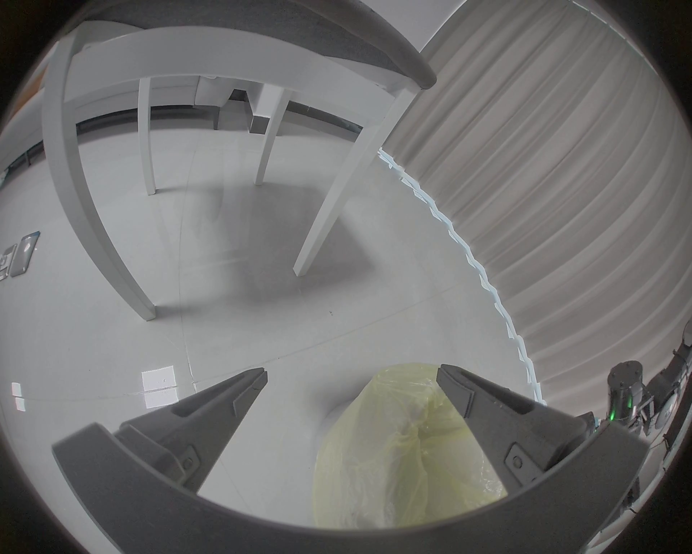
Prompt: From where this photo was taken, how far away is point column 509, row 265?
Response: 96.1 cm

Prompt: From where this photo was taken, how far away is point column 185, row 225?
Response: 35.8 cm

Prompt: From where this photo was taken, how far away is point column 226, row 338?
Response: 29.7 cm

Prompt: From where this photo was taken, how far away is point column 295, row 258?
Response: 46.9 cm

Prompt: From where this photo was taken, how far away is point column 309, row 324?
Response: 39.5 cm

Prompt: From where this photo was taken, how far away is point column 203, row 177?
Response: 45.6 cm

